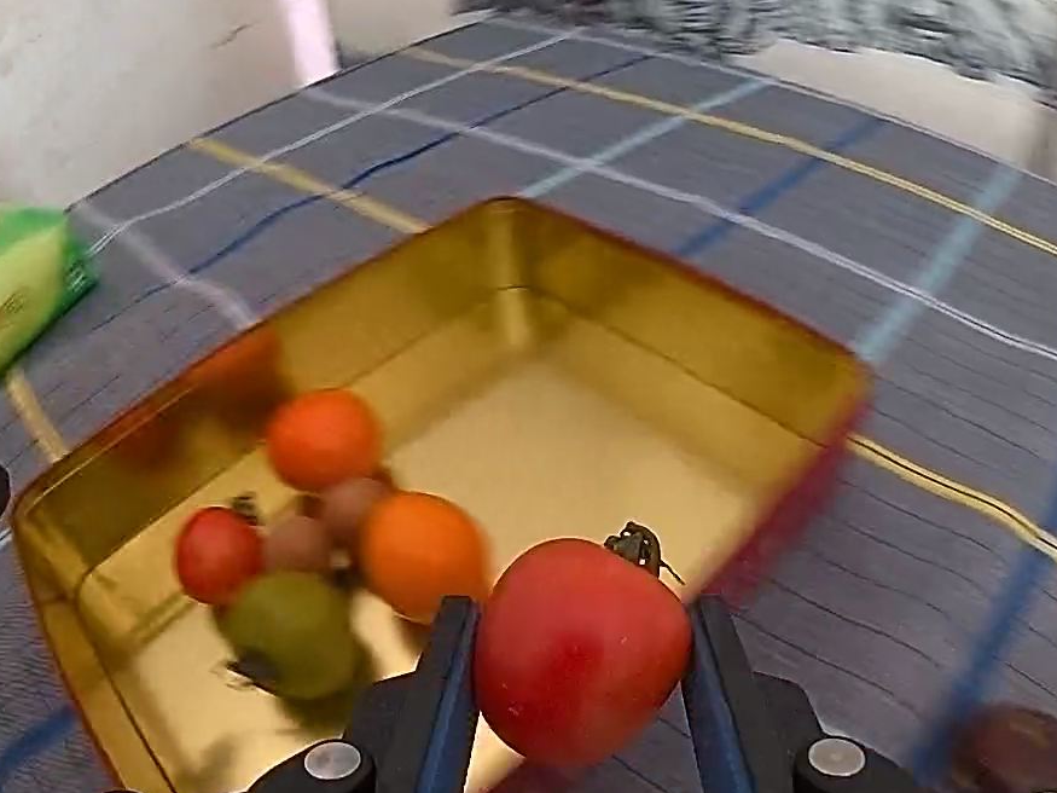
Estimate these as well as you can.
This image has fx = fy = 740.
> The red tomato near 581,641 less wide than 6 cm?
yes
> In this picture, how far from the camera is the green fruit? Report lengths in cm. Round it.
about 18 cm
